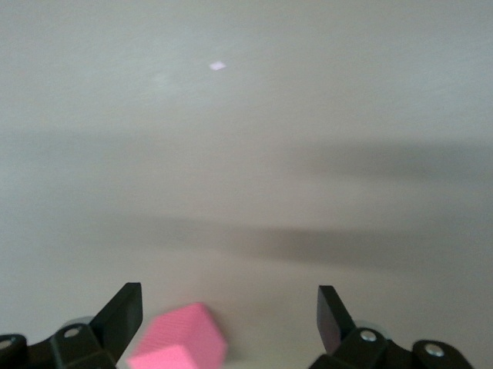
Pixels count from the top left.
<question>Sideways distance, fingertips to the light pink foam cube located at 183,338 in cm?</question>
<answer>Left by 4.8 centimetres.</answer>
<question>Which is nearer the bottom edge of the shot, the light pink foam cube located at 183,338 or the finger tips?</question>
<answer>The light pink foam cube located at 183,338.</answer>
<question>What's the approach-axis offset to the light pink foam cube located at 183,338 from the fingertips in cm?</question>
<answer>9.3 centimetres.</answer>
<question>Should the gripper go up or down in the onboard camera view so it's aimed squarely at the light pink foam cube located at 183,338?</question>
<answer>Down.</answer>
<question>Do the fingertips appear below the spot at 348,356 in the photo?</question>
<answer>No.</answer>
